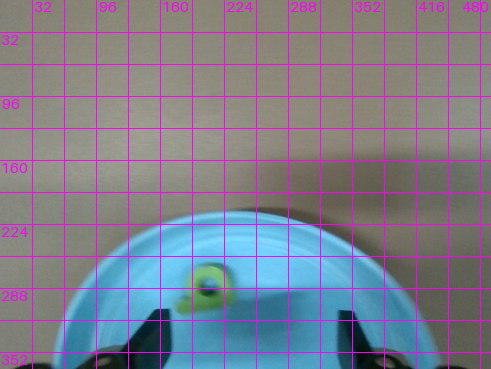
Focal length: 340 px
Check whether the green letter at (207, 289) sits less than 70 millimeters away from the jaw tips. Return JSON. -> {"estimate": true}
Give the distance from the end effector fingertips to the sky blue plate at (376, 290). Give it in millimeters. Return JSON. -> {"estimate_mm": 65}
